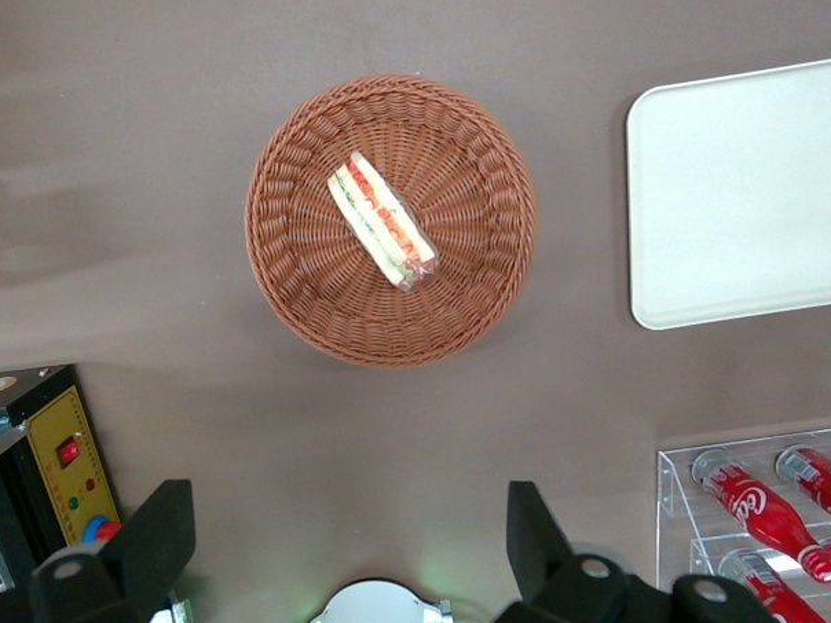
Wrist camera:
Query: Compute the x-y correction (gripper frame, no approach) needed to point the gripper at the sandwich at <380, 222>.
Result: Right by 1 mm, up by 85 mm
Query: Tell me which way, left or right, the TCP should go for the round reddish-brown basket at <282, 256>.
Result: Left
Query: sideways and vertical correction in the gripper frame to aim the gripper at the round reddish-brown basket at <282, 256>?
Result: Left by 105 mm, up by 49 mm
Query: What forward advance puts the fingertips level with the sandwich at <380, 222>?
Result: 351 mm
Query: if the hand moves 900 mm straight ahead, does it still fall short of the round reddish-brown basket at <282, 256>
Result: Nope
